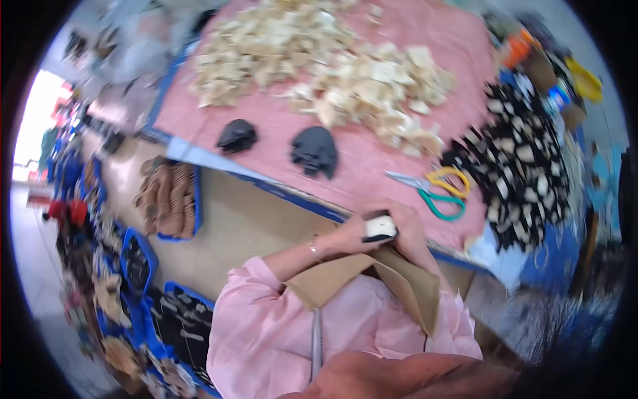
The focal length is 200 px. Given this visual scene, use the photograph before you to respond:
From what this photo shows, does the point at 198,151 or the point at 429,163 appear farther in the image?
the point at 198,151

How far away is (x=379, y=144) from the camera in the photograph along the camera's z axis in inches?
15.87

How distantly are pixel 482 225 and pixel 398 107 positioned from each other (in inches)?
12.51

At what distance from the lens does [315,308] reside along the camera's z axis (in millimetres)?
214

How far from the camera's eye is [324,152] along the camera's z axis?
0.379 meters

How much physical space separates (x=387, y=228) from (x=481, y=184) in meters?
0.277

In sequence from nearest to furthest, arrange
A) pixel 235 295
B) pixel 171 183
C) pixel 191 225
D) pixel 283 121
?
pixel 235 295 < pixel 283 121 < pixel 171 183 < pixel 191 225

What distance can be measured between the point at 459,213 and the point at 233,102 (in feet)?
1.987

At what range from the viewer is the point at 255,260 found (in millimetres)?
372

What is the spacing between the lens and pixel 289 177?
0.429 m

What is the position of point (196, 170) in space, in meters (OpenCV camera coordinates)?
(-0.743, -0.171, 1.027)

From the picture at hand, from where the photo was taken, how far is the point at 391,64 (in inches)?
12.72

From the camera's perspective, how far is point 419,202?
38.4cm

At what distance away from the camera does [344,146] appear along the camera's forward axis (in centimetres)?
41.4

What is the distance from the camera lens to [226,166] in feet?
1.486

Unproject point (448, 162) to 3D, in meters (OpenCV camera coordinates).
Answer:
(0.270, -0.080, 0.375)

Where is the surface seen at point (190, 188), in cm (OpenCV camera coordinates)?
(-76.4, -6.5, 99.4)

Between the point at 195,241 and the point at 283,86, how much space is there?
1.161m

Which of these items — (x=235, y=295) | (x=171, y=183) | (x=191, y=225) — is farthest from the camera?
(x=191, y=225)

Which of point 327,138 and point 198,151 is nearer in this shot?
point 327,138

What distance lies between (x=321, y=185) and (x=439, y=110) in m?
0.323

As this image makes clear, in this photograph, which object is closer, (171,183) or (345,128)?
(345,128)

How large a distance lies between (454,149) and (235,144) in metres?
0.487
